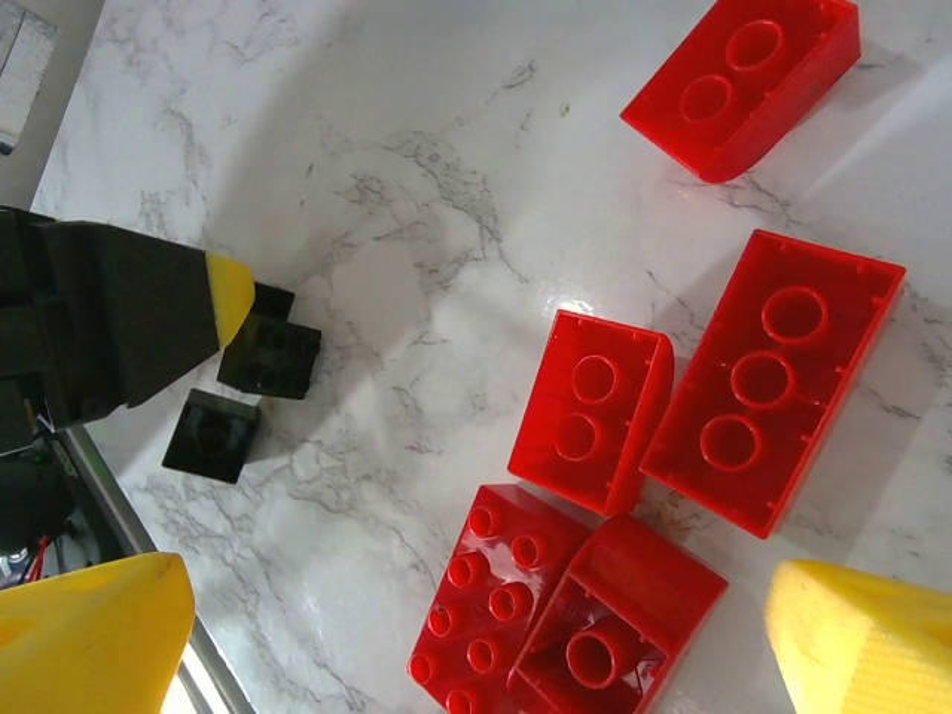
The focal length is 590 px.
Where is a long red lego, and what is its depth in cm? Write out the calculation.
Position in the image: (801, 313)
Endpoints: (705, 504), (832, 250)
Apparent span = √((832 − 705)² + (504 − 250)²) = 284 px
Real span ≈ 6.3 cm
Distance = focal length × real span / apparent span = 590 × 6.3 / 284 = 13.1 cm
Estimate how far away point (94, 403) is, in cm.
18.7
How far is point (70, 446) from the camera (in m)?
0.381
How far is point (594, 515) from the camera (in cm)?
17.0
